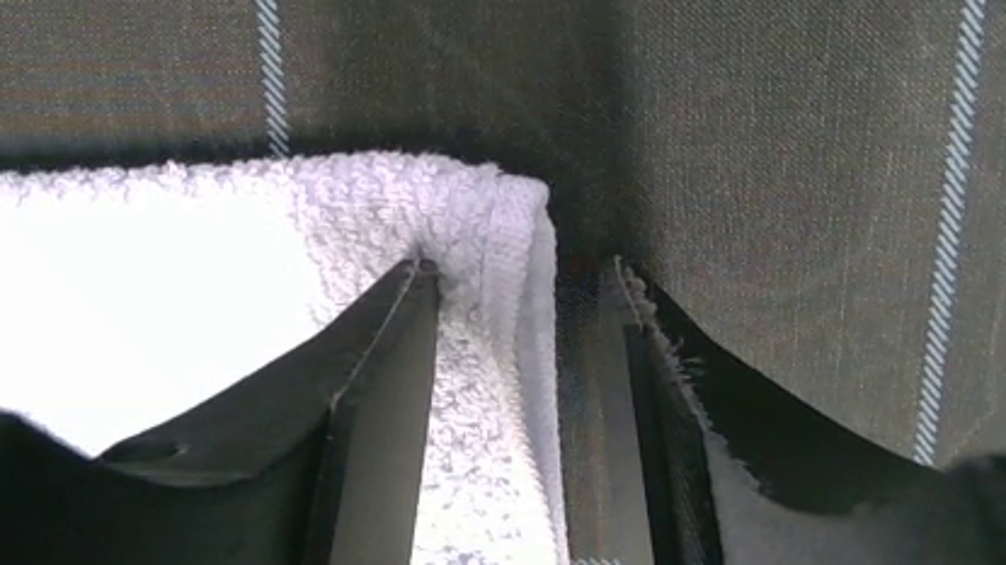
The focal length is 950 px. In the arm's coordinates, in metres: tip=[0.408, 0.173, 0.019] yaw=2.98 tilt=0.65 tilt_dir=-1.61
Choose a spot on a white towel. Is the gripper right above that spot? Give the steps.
White towel: pixel (88, 301)
Going straight down, the gripper lands at: (514, 287)
Gap right in the image ≈ -0.070 m
Gap up in the image ≈ -0.005 m
Image right, in the arm's axes = (cos(yaw), sin(yaw)) = (cos(2.98), sin(2.98)) = (-0.987, 0.161)
Image up, in the arm's axes = (-sin(yaw), cos(yaw)) = (-0.161, -0.987)
Move = gap right · image right + gap up · image up = -0.070 · (-0.987, 0.161) + (-0.005) · (-0.161, -0.987) = (0.070, -0.006) m
New position = tip + move = (0.408, 0.173) + (0.070, -0.006) = (0.478, 0.167) m
Distance to move = √(0.070² + (-0.006)²) = 0.070 m
Lined up (within 0.02 m)? 0.070 ≥ 0.02, so no
